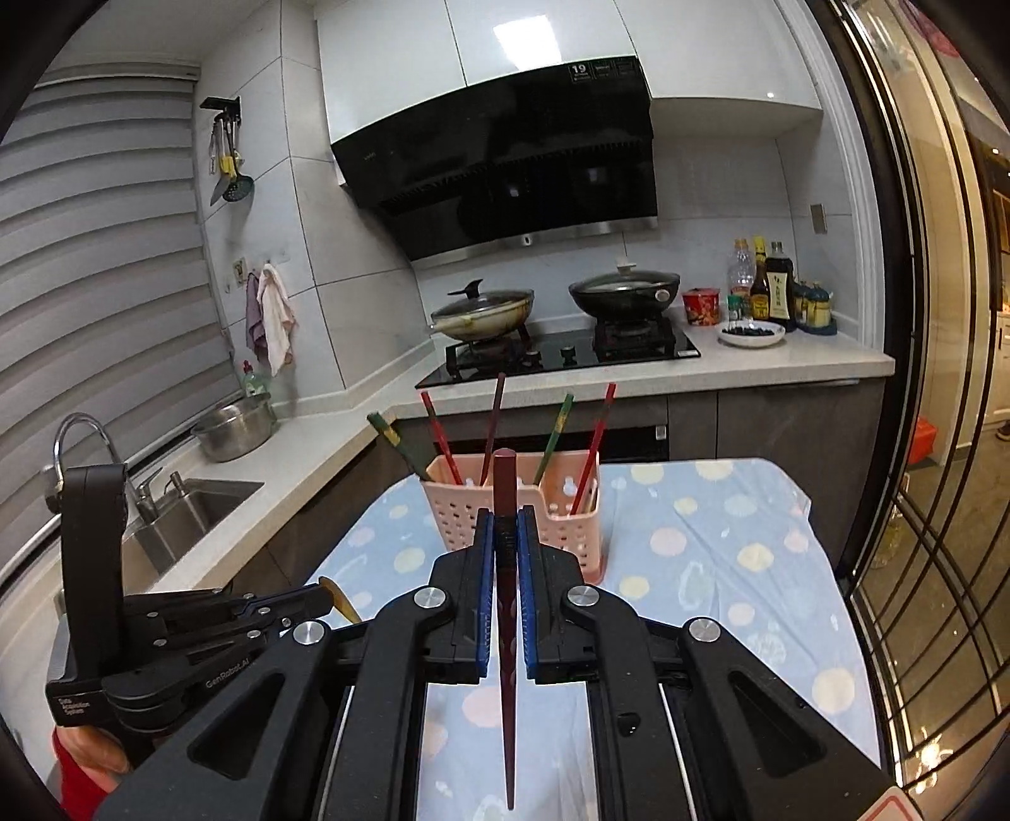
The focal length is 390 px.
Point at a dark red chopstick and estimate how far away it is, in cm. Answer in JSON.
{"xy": [608, 400], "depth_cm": 39.1}
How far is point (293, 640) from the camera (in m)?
0.059
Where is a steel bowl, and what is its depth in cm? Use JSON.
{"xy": [237, 429], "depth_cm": 86.1}
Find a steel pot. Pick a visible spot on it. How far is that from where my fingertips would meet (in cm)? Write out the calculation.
Where the fingertips would meet: pixel (511, 532), depth ≈ 12.9 cm
Steel pot: pixel (489, 314), depth ≈ 104.9 cm
Forward = object depth − fingertip depth = 104.9 − 12.9 = 92.0 cm
Right of the fingertips ≈ -5.2 cm
Down from the fingertips ≈ -33.7 cm
Straight-line distance = √(forward² + right² + down²) = √(92.0² + (-5.2)² + (-33.7)²) = 98.1 cm
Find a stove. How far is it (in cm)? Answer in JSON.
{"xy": [654, 340], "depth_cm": 99.7}
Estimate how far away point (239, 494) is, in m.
0.670
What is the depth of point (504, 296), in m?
1.104
